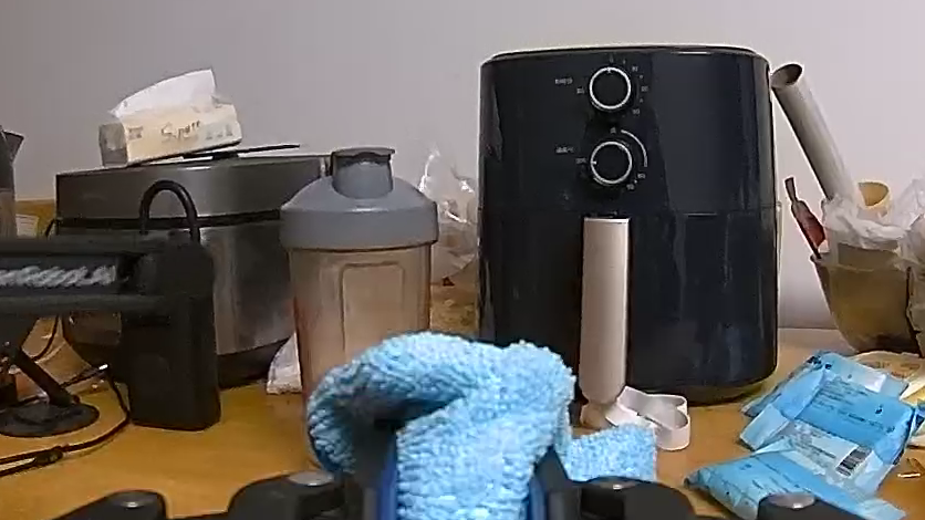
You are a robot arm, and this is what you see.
Find the true width of the black air fryer at 657,138. Reply in plain English.
=> For the black air fryer at 657,138, the width is 0.254 m.
Now determine: the black air fryer at 657,138 or the blue cloth at 467,413, which is farther from the camera? Reply in plain English.
=> Checking the black air fryer at 657,138 against the blue cloth at 467,413, the farther from the camera turns out to be the black air fryer.
